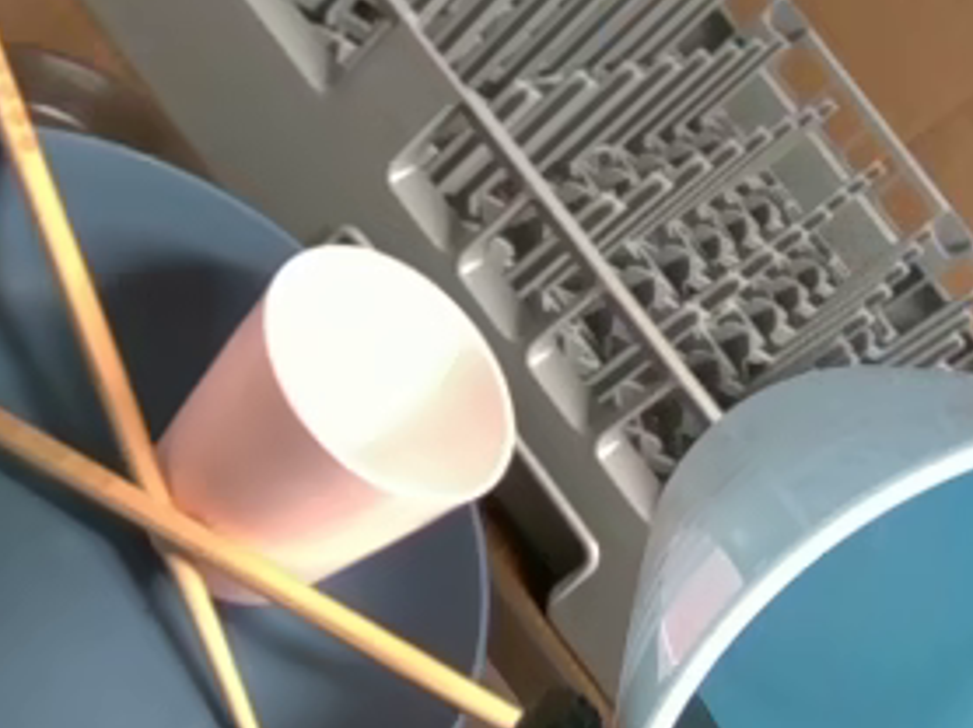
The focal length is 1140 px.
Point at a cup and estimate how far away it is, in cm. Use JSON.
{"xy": [362, 400], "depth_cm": 31.1}
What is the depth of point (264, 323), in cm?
26.4
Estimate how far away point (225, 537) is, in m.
0.284
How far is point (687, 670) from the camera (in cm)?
7.6
